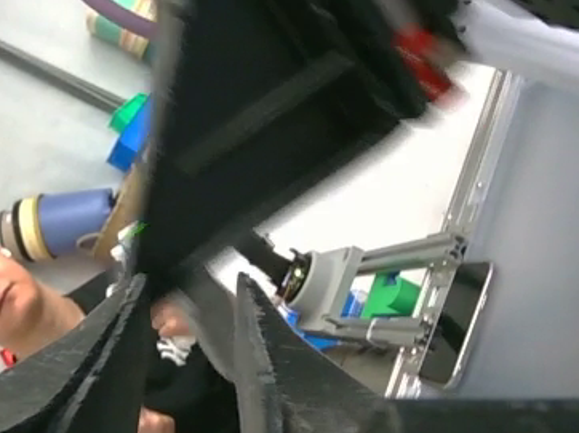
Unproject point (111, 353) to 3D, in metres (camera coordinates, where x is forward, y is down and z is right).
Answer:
(0.094, 0.021, -0.027)

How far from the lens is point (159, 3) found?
148 millimetres

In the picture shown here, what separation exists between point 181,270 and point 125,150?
2273mm

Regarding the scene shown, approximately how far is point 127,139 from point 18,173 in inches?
18.51

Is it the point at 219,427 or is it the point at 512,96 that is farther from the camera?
the point at 219,427

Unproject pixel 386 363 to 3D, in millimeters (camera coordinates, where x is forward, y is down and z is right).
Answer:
(891, 203, 131)

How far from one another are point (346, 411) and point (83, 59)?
2654 mm

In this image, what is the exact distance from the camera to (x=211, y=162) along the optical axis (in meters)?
0.156

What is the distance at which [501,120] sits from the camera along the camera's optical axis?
0.864 m

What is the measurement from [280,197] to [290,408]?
9.0 cm

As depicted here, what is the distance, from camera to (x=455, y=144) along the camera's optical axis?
7.869 feet

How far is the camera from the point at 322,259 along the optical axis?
41.66 inches

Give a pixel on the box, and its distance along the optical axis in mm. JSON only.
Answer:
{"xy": [250, 103], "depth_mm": 155}

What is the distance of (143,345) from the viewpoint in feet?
0.433

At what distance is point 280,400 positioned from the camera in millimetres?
76

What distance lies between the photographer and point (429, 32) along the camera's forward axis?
14.6 cm

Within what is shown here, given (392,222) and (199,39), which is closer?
(199,39)

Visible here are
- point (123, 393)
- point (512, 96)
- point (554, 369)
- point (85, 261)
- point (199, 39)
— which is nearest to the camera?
point (123, 393)
